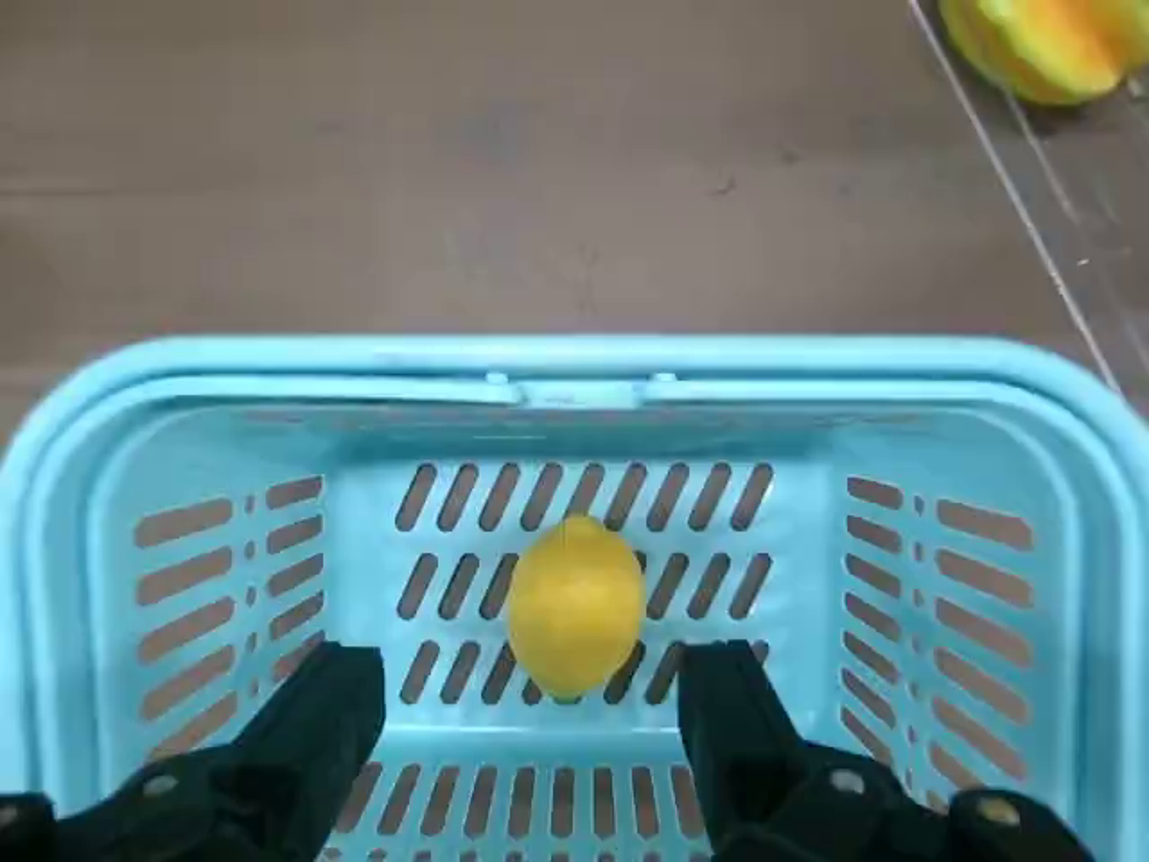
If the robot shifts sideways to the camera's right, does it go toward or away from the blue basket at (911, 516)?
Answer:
toward
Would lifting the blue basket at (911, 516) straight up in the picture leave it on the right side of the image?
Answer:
yes
